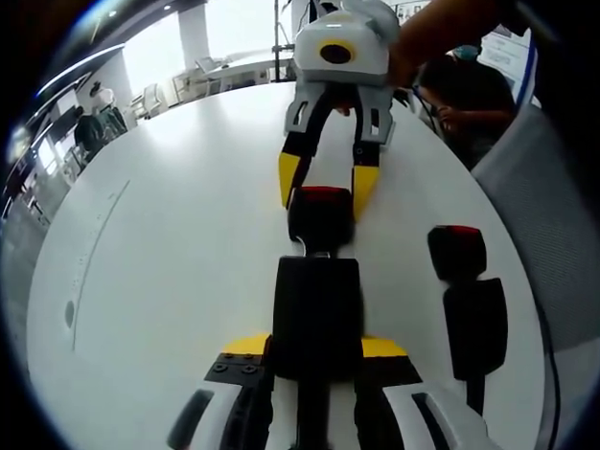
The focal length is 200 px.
- Camera-to-spot at (227, 379) range? (Unit: centimetres)
- approximately 5.8 centimetres
- Estimate the extra distance from the camera to the spot at (248, 192) compared with the spot at (168, 302). (Unit: centimetres)
- approximately 6.9 centimetres
- Tell me how far into the scene the spot at (213, 182) sits, measured from the camera. (Unit: centimetres)
- approximately 22.3 centimetres
- Who's closer to the camera, the spot at (268, 168) or the spot at (398, 295)?
- the spot at (398, 295)
- Compute the norm of the vector from the spot at (285, 222) to the spot at (268, 168). (Unit: centimetres)
- approximately 8.4 centimetres
